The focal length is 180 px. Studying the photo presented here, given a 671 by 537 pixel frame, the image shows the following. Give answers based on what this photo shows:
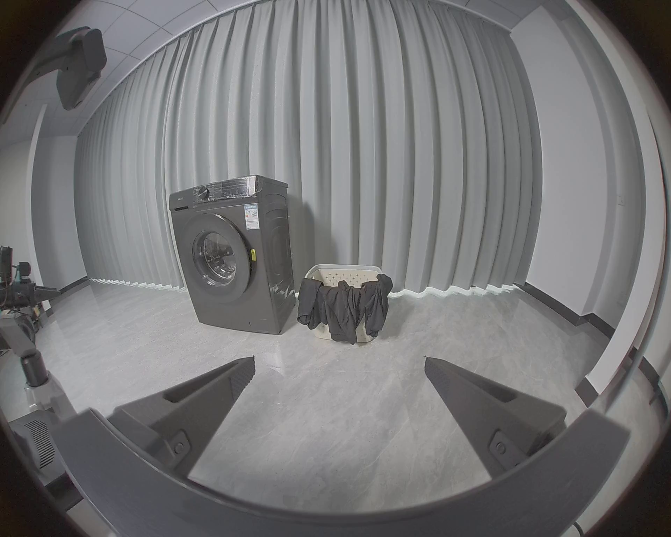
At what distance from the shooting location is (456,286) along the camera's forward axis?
1.433m

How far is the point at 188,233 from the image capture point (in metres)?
0.790

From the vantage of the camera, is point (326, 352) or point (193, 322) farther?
point (193, 322)

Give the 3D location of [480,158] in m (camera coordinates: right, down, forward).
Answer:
(1.116, -0.846, 1.039)

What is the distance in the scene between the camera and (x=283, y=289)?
3.514 ft

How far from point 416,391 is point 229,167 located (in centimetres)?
183.2

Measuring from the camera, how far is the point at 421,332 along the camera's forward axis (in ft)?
3.233

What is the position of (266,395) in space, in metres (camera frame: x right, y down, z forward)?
(-0.283, 0.522, 0.624)

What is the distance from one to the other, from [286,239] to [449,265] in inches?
49.54

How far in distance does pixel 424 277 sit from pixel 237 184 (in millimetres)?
1417

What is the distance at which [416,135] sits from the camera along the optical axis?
1.073 metres

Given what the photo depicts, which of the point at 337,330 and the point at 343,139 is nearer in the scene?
the point at 337,330

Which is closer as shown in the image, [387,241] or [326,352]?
[326,352]

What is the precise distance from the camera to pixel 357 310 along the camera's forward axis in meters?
0.823

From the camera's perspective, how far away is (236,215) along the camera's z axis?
76.5 centimetres

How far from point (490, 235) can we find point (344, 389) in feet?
5.222

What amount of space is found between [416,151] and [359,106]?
52.6 cm

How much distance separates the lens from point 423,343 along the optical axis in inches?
35.33

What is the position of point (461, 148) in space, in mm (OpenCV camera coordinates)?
(919, -883, 1018)

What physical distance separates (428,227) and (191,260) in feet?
5.101

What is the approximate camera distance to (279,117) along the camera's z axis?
103.4cm
